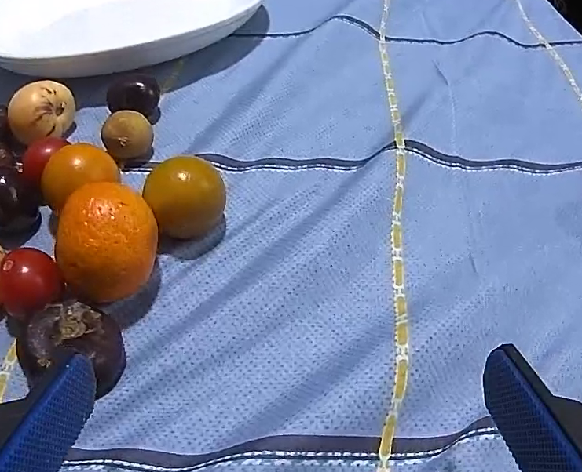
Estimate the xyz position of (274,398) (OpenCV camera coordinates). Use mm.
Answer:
(-6, 57, 163)

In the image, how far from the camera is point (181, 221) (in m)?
0.199

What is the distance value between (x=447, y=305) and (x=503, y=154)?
121mm

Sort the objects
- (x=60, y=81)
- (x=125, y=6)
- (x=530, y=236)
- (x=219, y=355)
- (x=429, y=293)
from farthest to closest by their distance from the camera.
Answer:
(x=125, y=6), (x=60, y=81), (x=530, y=236), (x=429, y=293), (x=219, y=355)

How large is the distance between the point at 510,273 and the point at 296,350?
0.103 meters

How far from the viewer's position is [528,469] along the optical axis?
0.271 ft

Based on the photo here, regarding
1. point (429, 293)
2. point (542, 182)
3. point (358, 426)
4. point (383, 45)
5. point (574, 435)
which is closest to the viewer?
point (574, 435)

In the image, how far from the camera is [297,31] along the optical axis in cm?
36.7

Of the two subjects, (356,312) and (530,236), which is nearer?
(356,312)

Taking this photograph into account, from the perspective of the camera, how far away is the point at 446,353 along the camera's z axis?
0.574 ft

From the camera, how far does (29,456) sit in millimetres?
76

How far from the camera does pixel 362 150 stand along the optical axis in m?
0.262

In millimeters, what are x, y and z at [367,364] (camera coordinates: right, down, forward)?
(28, 47, 172)

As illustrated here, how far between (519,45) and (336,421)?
0.355 m

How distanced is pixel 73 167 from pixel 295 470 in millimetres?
157

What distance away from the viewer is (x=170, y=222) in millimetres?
200

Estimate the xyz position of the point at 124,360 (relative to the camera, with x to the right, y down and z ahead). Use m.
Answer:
(-0.062, 0.047, 0.171)

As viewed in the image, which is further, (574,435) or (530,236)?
(530,236)

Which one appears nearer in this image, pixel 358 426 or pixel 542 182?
pixel 358 426

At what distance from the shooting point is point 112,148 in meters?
0.244

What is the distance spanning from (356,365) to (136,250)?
92 mm

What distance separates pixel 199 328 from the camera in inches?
7.26
